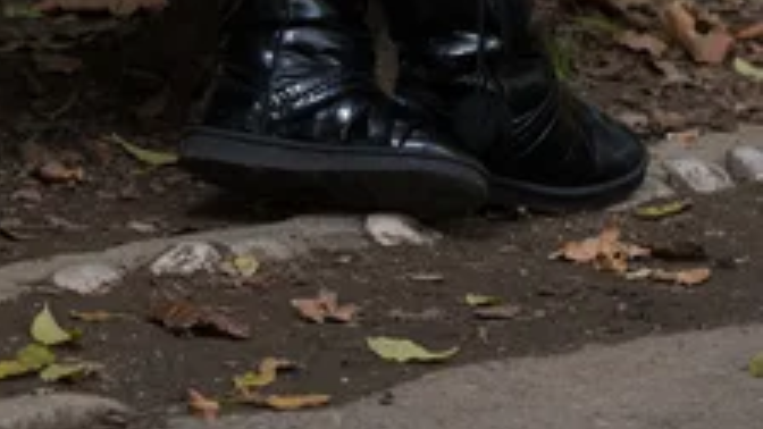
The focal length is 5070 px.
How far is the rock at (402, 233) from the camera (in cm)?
643.8
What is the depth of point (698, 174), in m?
6.84
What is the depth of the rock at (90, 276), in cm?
611.7
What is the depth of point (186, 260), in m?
6.21
